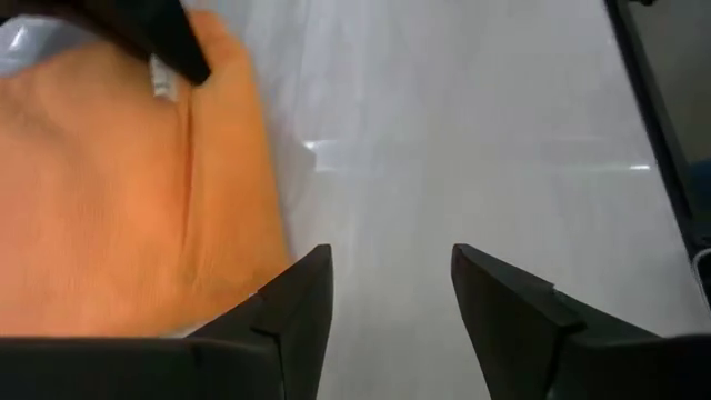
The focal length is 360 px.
the spot at pixel (73, 315) z-depth: 0.15 metres
more remote of the spot at pixel (172, 222) and the spot at pixel (567, 20): the spot at pixel (567, 20)
farther from lens, the spot at pixel (577, 48) or the spot at pixel (592, 182): the spot at pixel (577, 48)
the spot at pixel (263, 27)/the spot at pixel (429, 120) closer to camera: the spot at pixel (429, 120)
real distance the spot at pixel (73, 315) to the spot at pixel (263, 27): 0.18 metres
